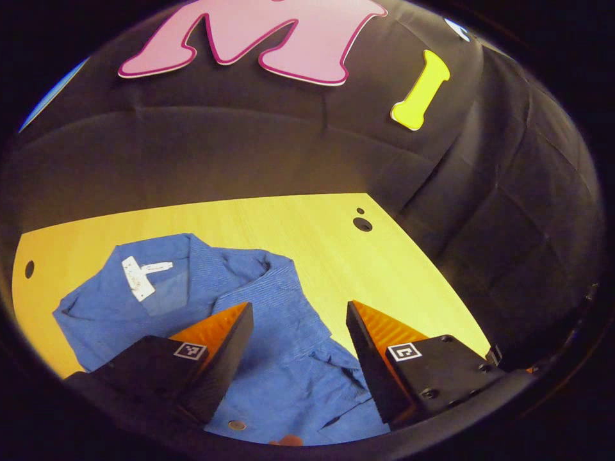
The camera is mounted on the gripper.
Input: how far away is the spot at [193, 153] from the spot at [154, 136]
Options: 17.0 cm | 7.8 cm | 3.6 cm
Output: 7.8 cm
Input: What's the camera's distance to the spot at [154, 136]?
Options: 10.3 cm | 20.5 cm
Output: 20.5 cm
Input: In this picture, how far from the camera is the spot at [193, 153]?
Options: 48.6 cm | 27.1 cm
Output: 27.1 cm
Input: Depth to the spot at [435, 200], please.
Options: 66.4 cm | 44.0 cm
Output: 66.4 cm
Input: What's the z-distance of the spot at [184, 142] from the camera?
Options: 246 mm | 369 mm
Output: 246 mm
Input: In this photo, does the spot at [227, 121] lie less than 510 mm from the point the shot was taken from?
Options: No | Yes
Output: Yes
